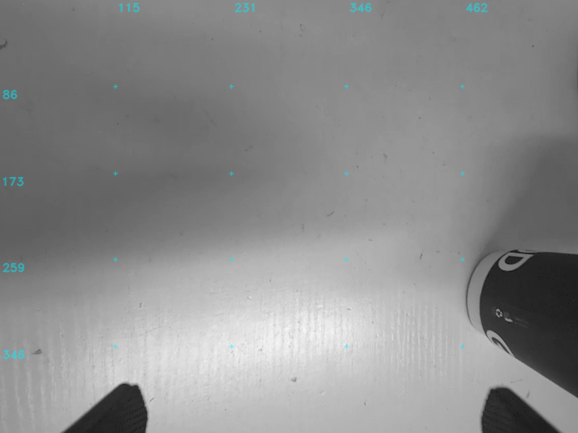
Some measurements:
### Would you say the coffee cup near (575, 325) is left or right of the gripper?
Should be right.

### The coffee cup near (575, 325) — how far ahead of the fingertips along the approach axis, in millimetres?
About 70 mm along the axis.

